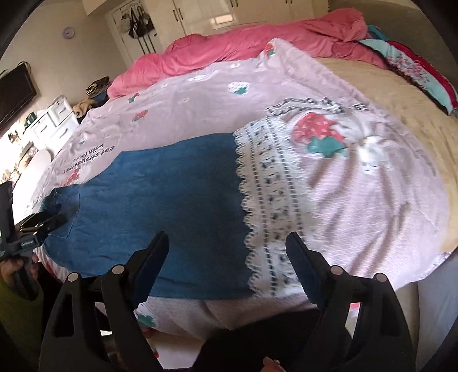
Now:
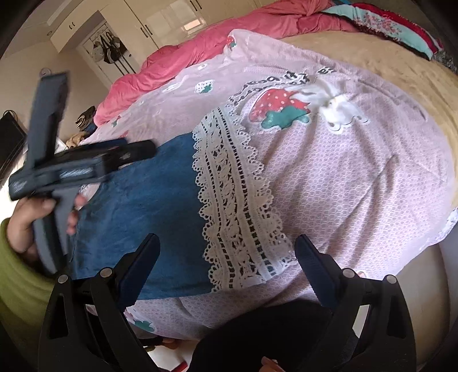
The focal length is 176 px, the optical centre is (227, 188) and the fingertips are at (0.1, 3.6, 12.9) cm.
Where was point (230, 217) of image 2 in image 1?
[280, 231]
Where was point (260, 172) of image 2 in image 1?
[308, 195]
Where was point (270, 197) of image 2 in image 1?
[319, 220]
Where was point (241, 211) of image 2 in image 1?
[293, 228]
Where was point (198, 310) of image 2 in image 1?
[225, 313]
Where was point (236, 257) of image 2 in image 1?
[281, 269]
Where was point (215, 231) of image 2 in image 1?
[261, 242]
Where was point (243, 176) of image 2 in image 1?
[295, 195]
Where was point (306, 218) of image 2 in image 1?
[338, 241]
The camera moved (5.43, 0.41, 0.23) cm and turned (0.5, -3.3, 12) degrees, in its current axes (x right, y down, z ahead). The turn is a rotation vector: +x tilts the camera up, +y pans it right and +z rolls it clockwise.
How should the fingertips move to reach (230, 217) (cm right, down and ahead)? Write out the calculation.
Match in image 1: (280, 231)
Lens distortion: small
With the camera's turn undone = (280, 231) rotated by (-0.5, 3.3, -12) degrees = (300, 220)
Shift in x = 300 − 230 = 70 px
Pixels from centre = 300 − 227 = 73 px
Depth = (focal length × move right − pixels from centre × move ahead) / shift = (176 × 5.43 − 73 × 0.23) / 70 = (955.68 − 16.79) / 70 = 938.89 / 70 = 13.4 cm
Right of the camera = (x − centre x) × depth / focal length = (230 − 227) × 13.4 / 176 = 0.2 cm
Down from the camera = (y − centre y) × depth / focal length = (217 − 188) × 13.4 / 176 = 2.2 cm
From the fingertips = (right, down, depth) − fingertips = (0.2, 2.2, 13.4) − (0.1, 3.6, 12.9) = (0.1, -1.4, 0.5) cm
Would closing now pinch that exact spot? maybe
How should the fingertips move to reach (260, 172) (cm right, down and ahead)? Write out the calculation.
Match in image 1: (308, 195)
Lens distortion: too large to triangulate
Estimated depth ≈ 13.7 cm
Right of the camera = (x − centre x) × depth / focal length = (260 − 227) × 13.7 / 176 = 2.6 cm
Down from the camera = (y − centre y) × depth / focal length = (172 − 188) × 13.7 / 176 = -1.2 cm
From the fingertips = (right, down, depth) − fingertips = (2.6, -1.2, 13.7) − (0.1, 3.6, 12.9) = (2.5, -4.8, 0.8) cm
Would closing now pinch that exact spot? no
